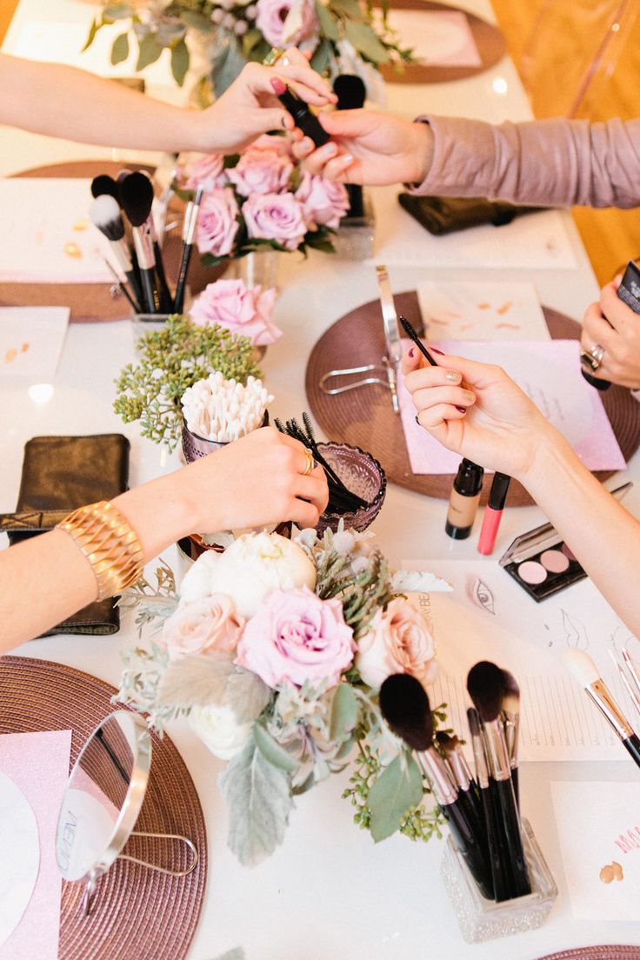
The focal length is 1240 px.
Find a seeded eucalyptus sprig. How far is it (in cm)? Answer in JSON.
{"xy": [176, 374], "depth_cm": 105.8}
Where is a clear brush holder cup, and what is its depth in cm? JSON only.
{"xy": [490, 911], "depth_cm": 85.4}
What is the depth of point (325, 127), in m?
1.31
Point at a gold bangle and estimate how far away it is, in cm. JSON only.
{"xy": [107, 545], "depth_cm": 92.5}
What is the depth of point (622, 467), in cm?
119.1
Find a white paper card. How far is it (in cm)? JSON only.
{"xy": [470, 243], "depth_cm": 146.0}
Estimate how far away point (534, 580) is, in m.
1.08
